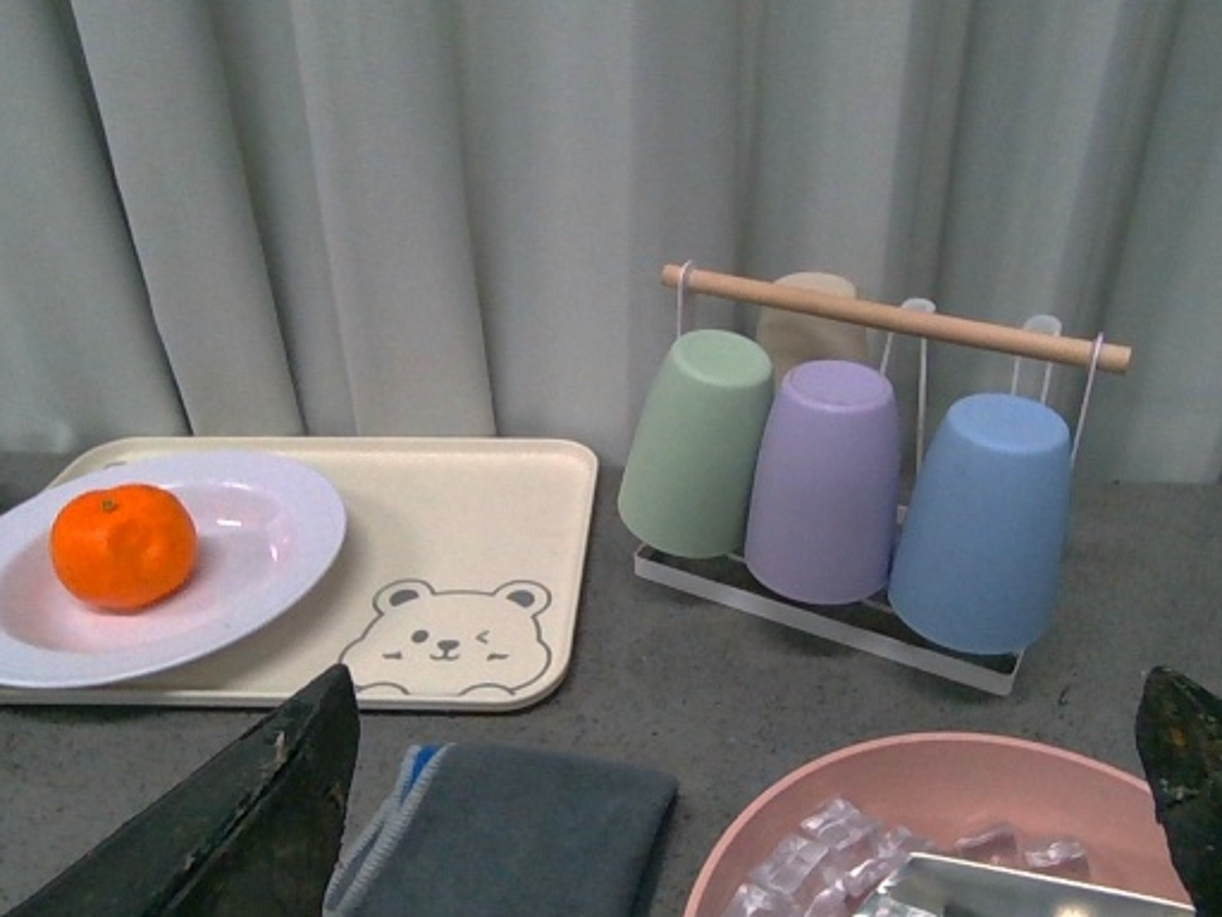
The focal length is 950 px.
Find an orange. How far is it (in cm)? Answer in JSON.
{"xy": [127, 538], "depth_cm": 53.2}
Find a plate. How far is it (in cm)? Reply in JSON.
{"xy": [5, 622], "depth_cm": 51.9}
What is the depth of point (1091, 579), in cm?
59.4
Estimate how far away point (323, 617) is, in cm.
56.0
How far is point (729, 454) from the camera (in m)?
0.48
